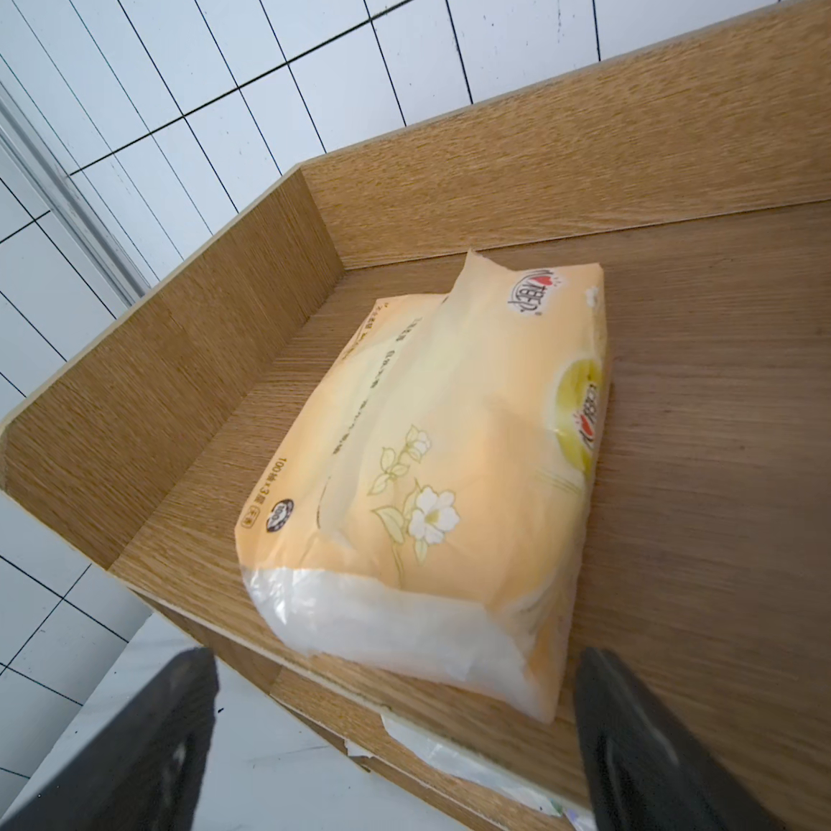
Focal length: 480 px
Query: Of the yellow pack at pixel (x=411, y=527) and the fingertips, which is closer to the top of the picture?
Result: The yellow pack at pixel (x=411, y=527).
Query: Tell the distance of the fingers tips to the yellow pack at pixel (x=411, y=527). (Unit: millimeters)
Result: 35 mm.
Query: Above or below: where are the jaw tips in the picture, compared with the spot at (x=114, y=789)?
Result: Above.
